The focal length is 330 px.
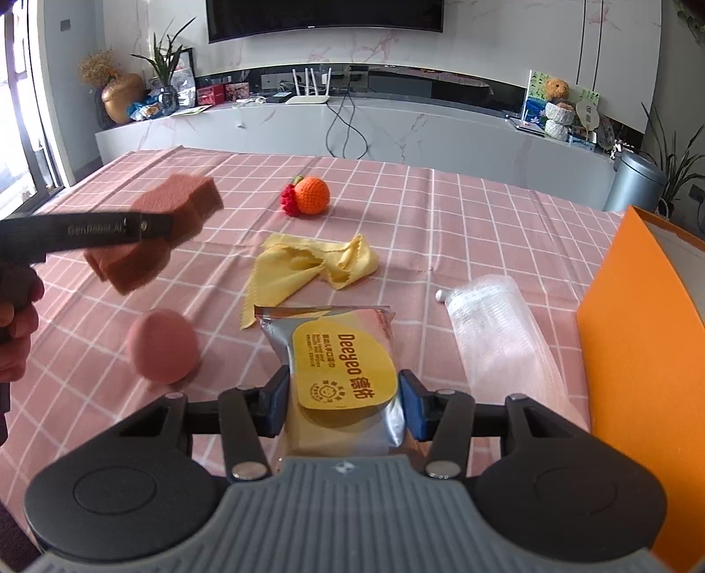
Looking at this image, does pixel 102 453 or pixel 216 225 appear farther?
pixel 216 225

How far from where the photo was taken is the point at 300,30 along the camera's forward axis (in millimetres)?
1263

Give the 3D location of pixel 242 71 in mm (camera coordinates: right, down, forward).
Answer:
(-593, -1279, 1485)

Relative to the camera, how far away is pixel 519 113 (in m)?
1.289

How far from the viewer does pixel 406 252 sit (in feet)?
1.025

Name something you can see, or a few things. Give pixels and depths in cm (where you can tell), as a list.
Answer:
- orange box (639, 352)
- checked tablecloth (463, 229): 34.4 cm

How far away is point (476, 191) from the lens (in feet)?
1.374

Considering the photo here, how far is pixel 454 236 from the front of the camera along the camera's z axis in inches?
13.18

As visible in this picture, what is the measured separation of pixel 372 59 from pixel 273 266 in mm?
1548

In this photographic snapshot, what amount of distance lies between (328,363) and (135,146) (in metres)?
2.302

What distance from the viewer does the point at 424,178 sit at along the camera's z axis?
44.4 cm

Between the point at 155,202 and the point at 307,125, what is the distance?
1.380 m

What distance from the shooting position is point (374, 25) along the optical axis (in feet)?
3.624

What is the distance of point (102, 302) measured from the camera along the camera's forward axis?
0.263 m

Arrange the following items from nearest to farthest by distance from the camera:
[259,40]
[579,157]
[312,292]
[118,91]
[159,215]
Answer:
1. [159,215]
2. [312,292]
3. [579,157]
4. [259,40]
5. [118,91]

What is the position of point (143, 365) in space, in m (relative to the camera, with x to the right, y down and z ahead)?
(-0.127, 0.042, 0.176)

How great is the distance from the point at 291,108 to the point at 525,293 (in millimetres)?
1444

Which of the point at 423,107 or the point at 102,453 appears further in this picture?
the point at 423,107
